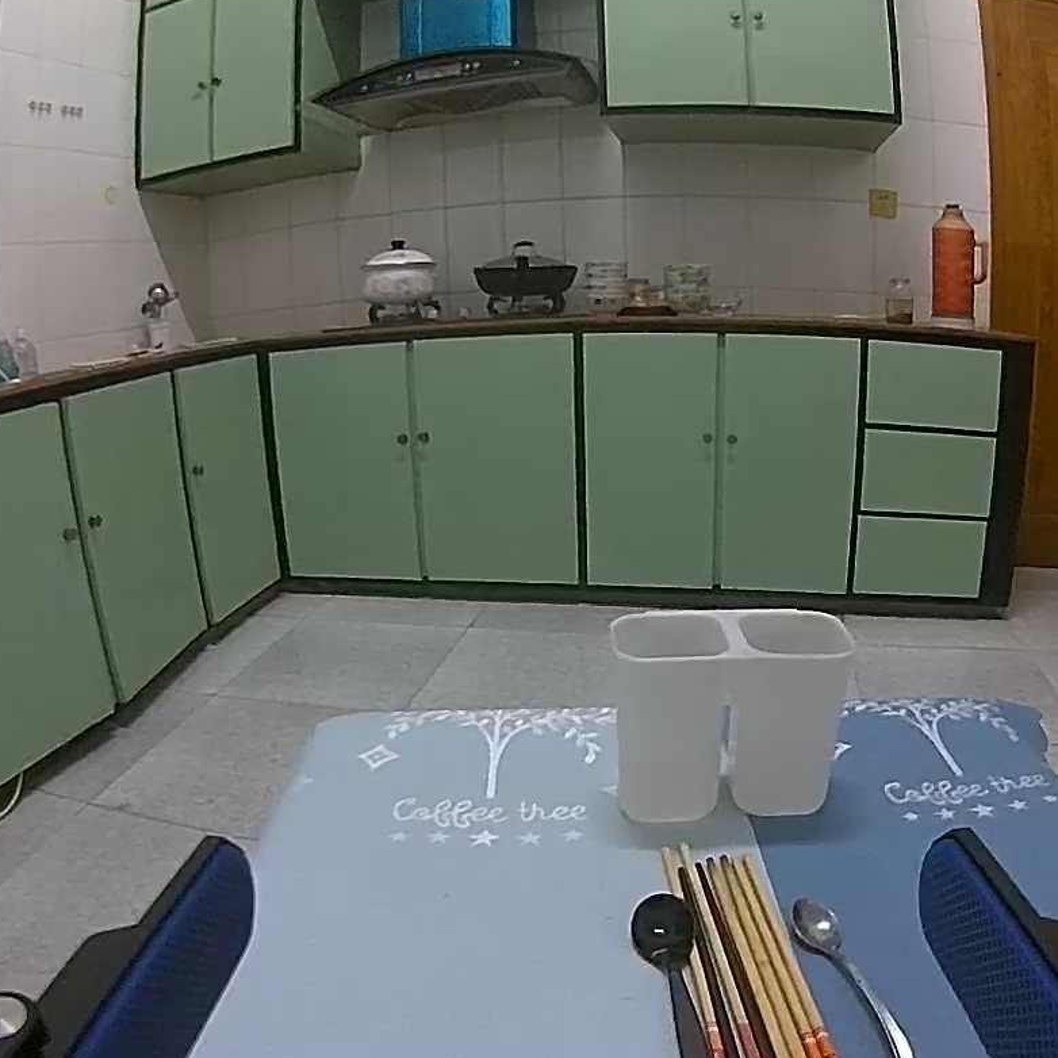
Would the left arm have the shorter reach to the metal spoon seen at <815, 922>, if arms stood at the photo's left and right edges?
no
Which half of the picture would contain the metal spoon seen at <815, 922>, right or left, after a flip that keeps the left and right edges where they are?
right
